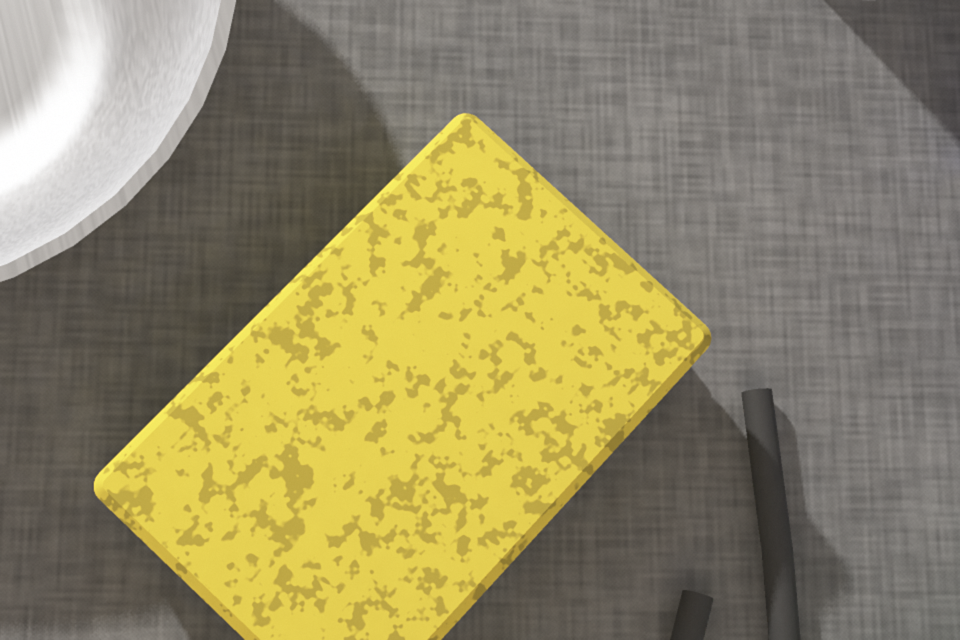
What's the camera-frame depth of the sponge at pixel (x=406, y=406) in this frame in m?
0.331 meters
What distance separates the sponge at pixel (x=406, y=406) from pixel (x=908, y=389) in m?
0.115 meters
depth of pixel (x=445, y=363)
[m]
0.333 meters
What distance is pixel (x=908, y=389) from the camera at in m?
0.371 meters
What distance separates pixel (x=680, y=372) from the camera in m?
0.338 meters
